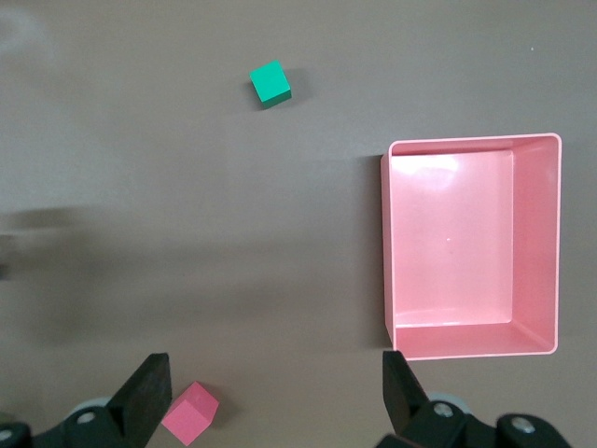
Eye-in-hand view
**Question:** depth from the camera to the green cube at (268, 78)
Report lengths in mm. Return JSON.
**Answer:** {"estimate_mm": 549}

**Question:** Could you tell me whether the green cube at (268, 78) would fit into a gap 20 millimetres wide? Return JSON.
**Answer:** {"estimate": false}

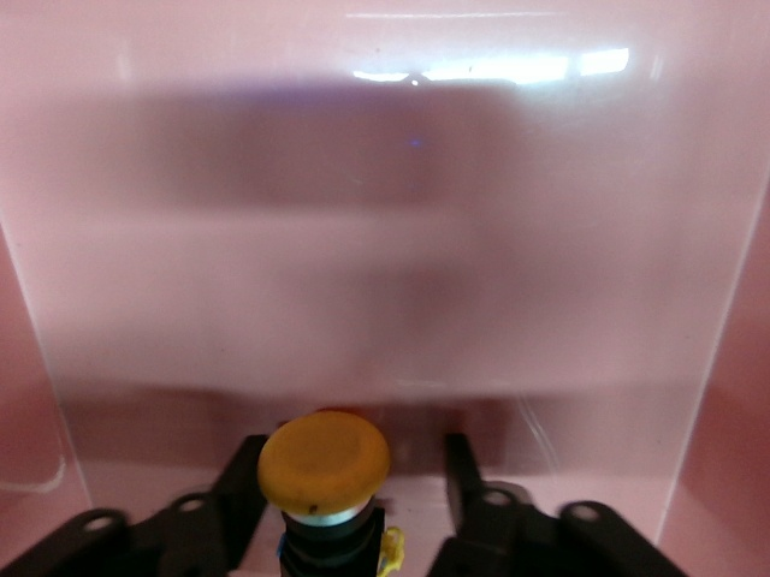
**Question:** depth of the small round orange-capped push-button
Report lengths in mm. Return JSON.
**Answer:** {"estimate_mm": 138}

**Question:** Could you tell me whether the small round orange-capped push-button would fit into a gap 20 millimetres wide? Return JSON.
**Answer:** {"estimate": false}

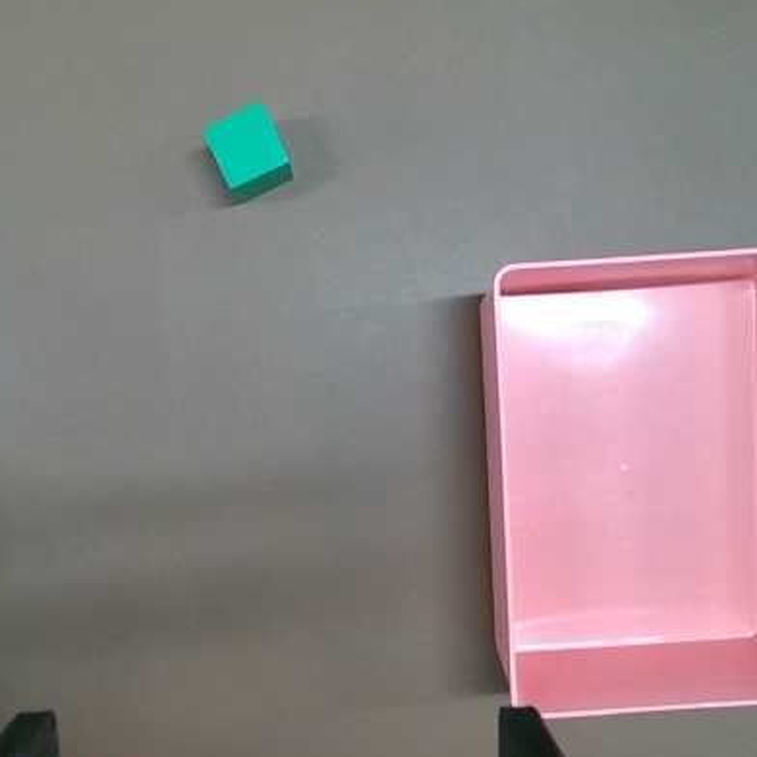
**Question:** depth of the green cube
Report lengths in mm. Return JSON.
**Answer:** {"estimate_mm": 548}

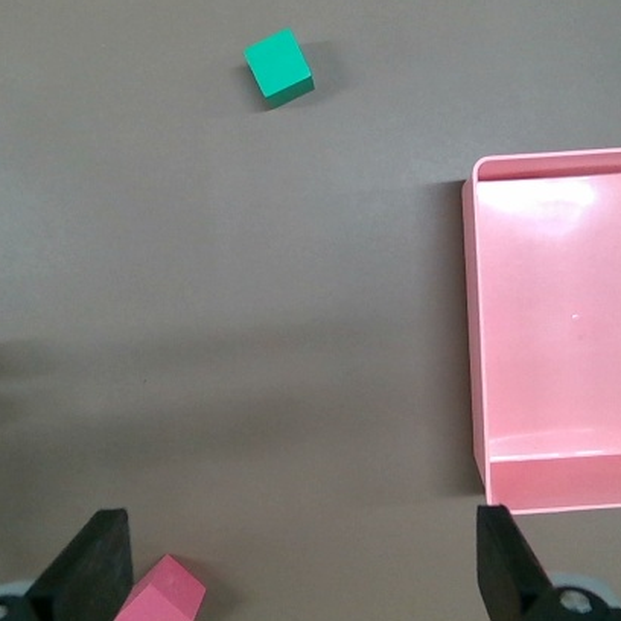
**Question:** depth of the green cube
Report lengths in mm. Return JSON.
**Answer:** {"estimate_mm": 549}

